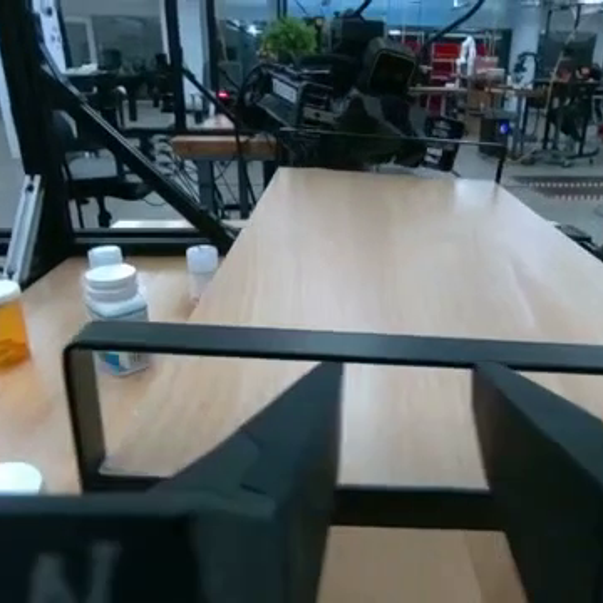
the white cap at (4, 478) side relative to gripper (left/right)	Left
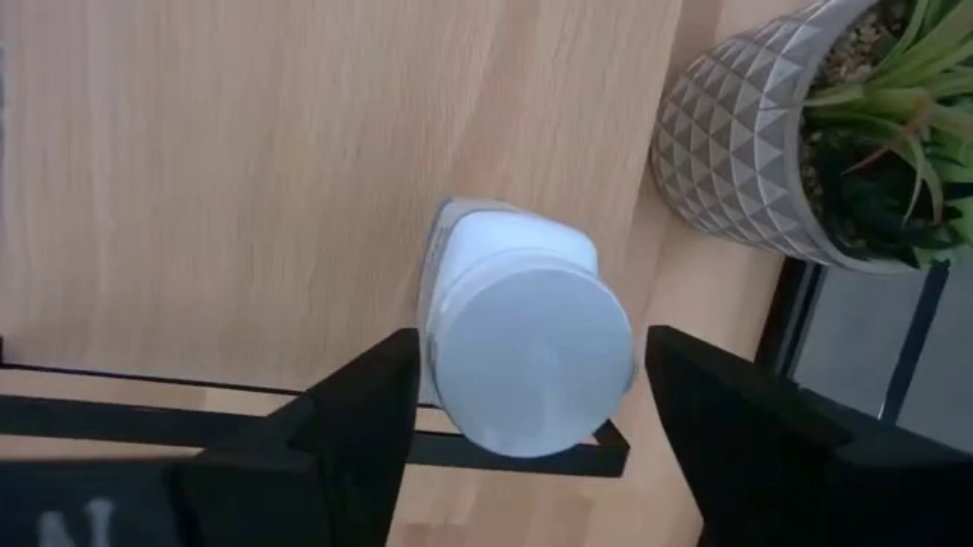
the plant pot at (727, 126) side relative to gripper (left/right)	Right
